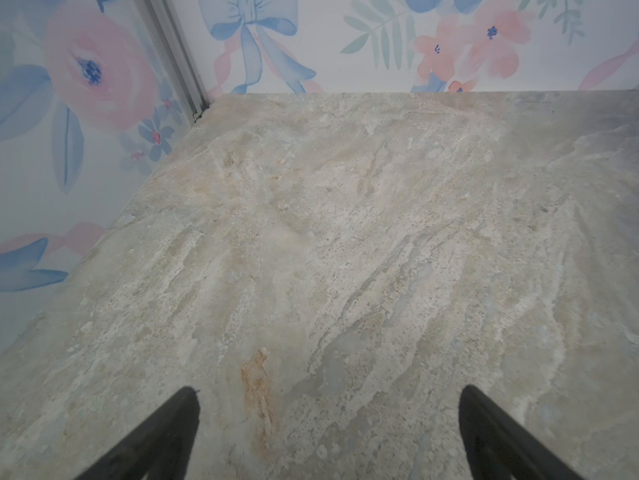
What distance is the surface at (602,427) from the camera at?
13.7 cm.

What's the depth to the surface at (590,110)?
31.1 cm.

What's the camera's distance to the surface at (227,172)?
31.1 cm.

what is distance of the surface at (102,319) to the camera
20.9 cm.

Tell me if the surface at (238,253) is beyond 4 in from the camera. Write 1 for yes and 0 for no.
1

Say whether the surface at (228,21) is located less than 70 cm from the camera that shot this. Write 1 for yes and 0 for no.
1

